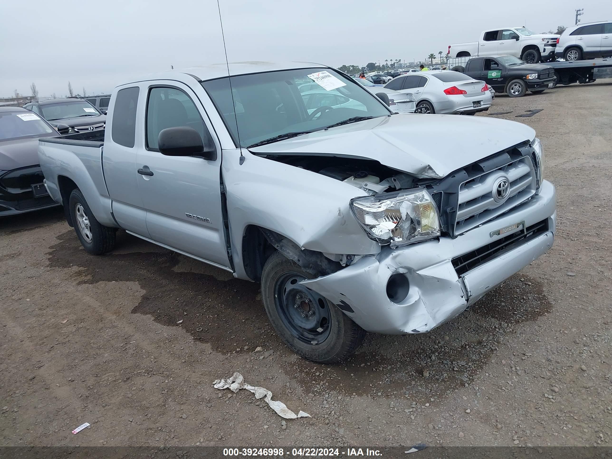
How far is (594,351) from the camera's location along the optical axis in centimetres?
289

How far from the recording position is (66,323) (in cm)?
404

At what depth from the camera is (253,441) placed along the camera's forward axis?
2521 mm

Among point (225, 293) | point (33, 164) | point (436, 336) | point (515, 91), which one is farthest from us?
point (515, 91)

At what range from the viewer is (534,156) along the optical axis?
317 cm

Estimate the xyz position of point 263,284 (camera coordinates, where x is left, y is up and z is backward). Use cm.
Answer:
(29, -37, -316)

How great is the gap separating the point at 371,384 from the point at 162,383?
136 centimetres

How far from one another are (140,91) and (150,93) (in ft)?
0.59

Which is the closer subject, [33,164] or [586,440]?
[586,440]

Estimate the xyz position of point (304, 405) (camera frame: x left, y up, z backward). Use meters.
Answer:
(0.01, -1.02, -2.75)

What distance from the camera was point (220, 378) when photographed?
309 centimetres

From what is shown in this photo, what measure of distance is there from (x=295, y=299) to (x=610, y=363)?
6.24ft

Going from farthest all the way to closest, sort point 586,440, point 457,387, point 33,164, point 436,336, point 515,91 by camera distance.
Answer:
point 515,91, point 33,164, point 436,336, point 457,387, point 586,440

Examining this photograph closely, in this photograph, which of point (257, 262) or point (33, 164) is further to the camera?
point (33, 164)

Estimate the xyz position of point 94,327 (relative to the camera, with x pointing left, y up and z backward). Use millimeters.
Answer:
(1742, -813, -3918)

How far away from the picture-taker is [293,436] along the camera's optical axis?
253 centimetres

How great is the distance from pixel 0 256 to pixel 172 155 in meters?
4.04

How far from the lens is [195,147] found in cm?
320

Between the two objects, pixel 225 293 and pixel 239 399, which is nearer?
pixel 239 399

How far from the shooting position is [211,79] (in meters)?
3.64

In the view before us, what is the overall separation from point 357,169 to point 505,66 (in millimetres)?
16035

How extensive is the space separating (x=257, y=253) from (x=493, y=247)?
154 cm

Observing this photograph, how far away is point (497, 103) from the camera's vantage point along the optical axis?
15234mm
